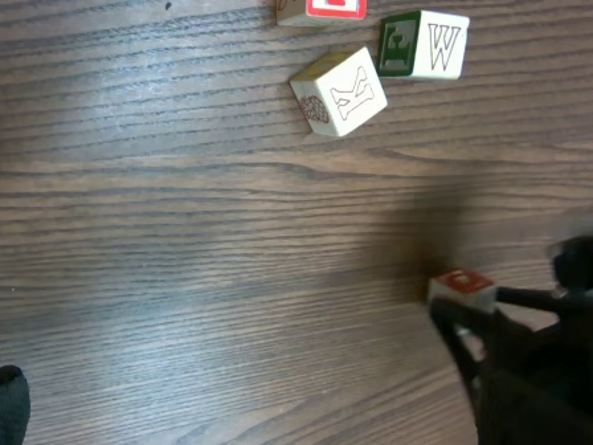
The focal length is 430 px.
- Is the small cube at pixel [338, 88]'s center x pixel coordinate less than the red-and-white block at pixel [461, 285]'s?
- yes
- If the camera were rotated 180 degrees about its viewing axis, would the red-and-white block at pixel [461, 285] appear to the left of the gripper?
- yes
